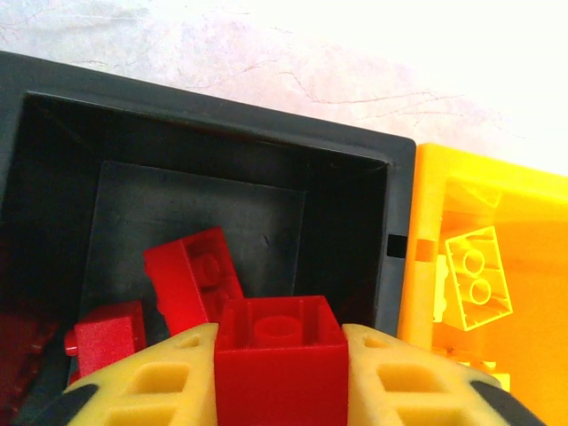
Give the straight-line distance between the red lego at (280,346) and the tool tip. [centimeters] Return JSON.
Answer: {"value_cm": 2.9}
